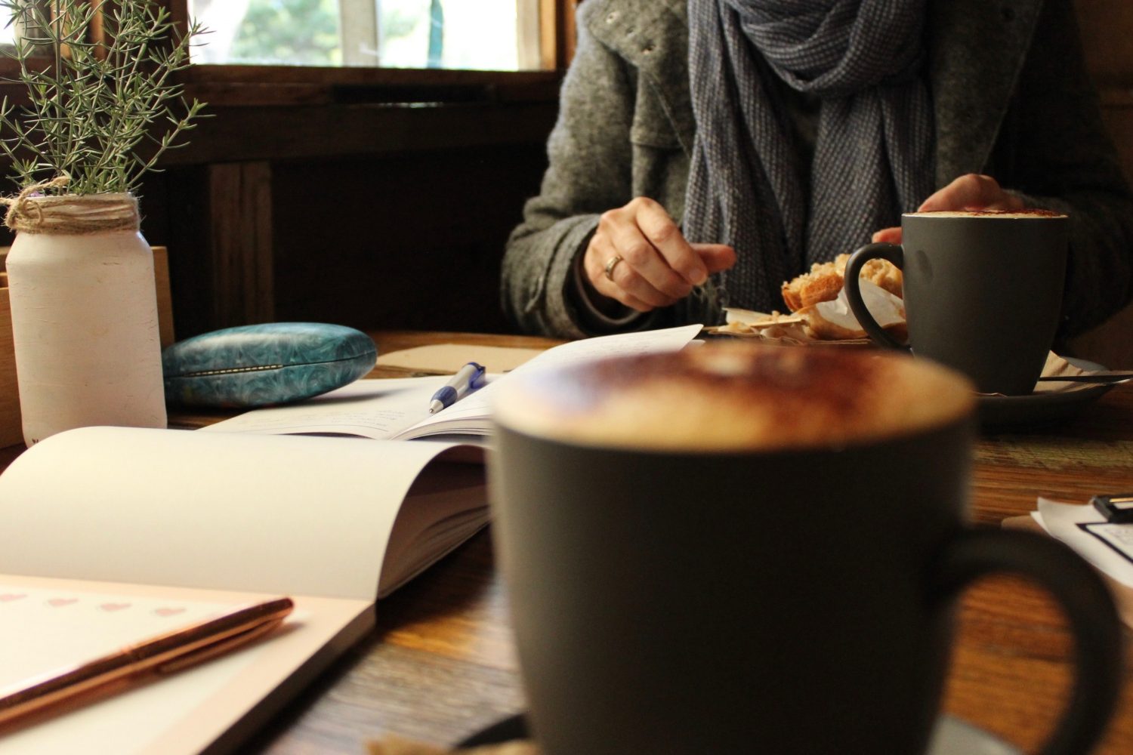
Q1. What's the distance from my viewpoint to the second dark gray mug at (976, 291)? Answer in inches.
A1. 32.9 in.

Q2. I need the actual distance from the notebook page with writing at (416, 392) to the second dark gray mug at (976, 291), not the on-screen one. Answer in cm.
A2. 33.7 cm.

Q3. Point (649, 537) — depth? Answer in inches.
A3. 18.9 in.

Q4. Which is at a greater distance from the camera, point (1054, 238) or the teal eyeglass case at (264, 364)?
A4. The teal eyeglass case at (264, 364).

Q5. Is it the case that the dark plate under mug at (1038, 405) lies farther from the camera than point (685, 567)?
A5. Yes.

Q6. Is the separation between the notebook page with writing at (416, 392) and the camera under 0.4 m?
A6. No.

